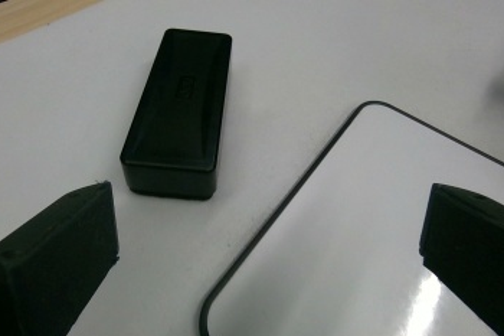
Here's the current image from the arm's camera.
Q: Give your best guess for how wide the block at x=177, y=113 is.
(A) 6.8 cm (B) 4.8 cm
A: B
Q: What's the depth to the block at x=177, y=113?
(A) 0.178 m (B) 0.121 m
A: A
